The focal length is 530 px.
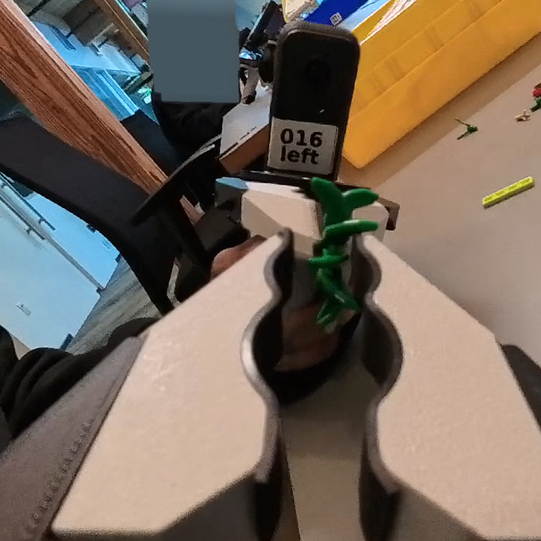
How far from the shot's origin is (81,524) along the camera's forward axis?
0.067m

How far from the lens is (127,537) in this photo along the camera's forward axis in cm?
6.5

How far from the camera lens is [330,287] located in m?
0.155

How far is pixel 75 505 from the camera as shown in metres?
0.069

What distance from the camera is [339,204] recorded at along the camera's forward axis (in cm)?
15.1

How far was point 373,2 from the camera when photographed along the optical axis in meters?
1.575

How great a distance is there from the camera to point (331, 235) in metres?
0.152

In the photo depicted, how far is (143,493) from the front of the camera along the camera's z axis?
69 millimetres

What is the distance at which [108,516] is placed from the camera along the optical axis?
0.067m
